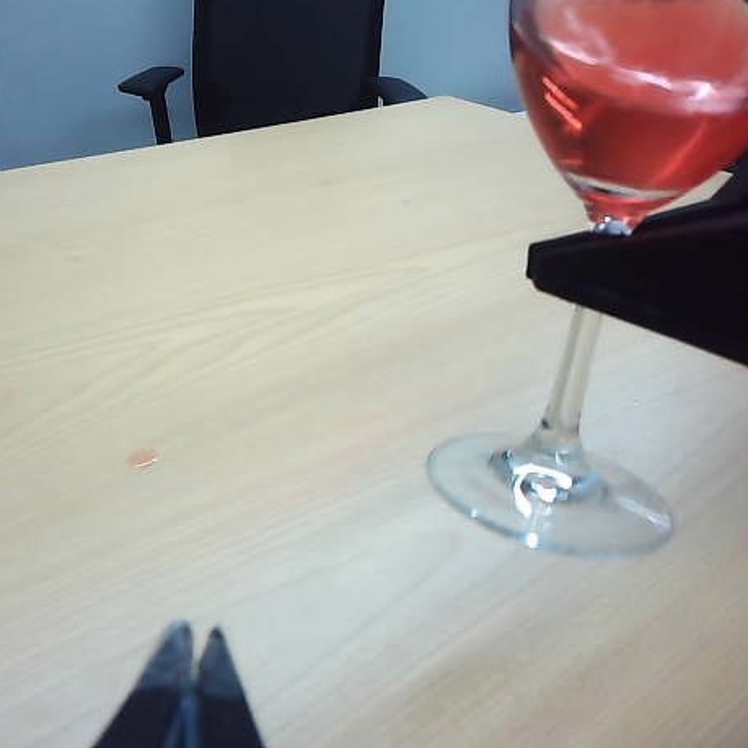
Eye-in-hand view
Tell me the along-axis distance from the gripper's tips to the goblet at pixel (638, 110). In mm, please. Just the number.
111
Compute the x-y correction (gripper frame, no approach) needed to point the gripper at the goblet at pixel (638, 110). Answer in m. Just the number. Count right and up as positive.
[0.091, 0.047]
